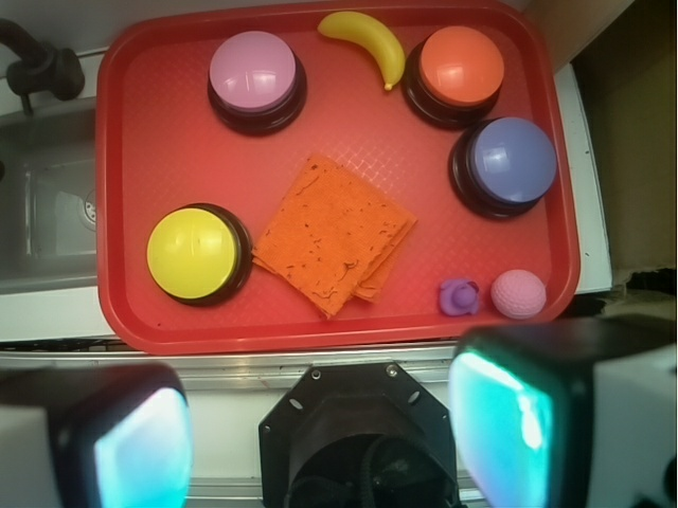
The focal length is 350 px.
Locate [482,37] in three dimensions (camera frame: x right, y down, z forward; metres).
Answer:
(0.137, -0.190, 0.284)

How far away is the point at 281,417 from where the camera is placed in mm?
270

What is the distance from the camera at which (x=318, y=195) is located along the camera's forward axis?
29.1cm

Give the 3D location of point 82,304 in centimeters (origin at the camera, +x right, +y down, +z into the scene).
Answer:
(-21.1, 4.0, 29.6)

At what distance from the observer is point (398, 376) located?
273 mm

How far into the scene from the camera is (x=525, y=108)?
1.023 ft

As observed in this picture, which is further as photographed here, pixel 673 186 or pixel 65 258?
pixel 65 258

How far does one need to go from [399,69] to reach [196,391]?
32.9cm

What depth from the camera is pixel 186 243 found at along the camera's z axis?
268 millimetres

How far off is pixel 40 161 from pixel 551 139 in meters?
0.466

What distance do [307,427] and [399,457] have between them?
7.7 cm

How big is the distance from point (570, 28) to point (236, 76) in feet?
0.942

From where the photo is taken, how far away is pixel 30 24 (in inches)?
10.86

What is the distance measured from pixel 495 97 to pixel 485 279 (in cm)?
15.9

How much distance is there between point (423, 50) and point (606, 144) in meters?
0.194

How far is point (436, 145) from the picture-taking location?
1.014 feet

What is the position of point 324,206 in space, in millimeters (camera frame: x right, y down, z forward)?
(2, -43, 289)

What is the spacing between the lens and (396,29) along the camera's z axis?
315 millimetres

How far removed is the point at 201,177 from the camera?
11.95 inches
